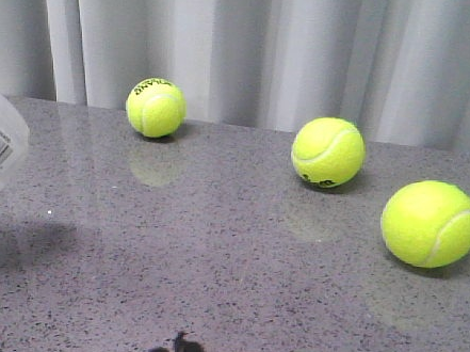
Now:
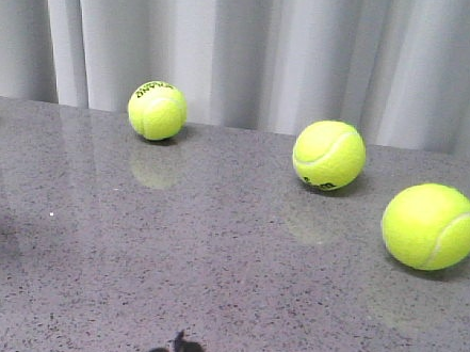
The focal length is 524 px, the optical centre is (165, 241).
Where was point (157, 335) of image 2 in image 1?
[155, 333]
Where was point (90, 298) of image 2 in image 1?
[88, 296]
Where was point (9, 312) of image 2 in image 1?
[6, 310]
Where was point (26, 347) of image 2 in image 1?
[23, 345]
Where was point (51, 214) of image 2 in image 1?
[49, 212]
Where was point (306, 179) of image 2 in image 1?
[305, 176]
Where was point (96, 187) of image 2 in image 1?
[94, 184]
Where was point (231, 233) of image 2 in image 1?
[230, 230]
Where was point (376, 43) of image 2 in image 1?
[376, 39]
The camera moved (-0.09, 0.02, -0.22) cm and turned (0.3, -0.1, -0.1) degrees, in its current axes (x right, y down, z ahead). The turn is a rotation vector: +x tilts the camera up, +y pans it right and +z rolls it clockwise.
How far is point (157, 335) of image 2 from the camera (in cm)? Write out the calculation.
In image 1: (155, 333)
Lens distortion: small
With the camera's turn undone = (155, 333) rotated by (-0.3, 0.1, 0.1) degrees = (156, 336)
Parallax in x = 156 - 157 = -1 px, too small to triangulate
Depth by eye ≈ 35.5 cm
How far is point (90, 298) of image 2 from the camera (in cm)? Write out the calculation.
In image 1: (88, 296)
Lens distortion: small
With the camera's turn undone = (88, 296) rotated by (-0.3, 0.1, 0.1) degrees = (89, 299)
Parallax in x = 89 - 90 = -1 px, too small to triangulate
Depth by eye ≈ 38.8 cm
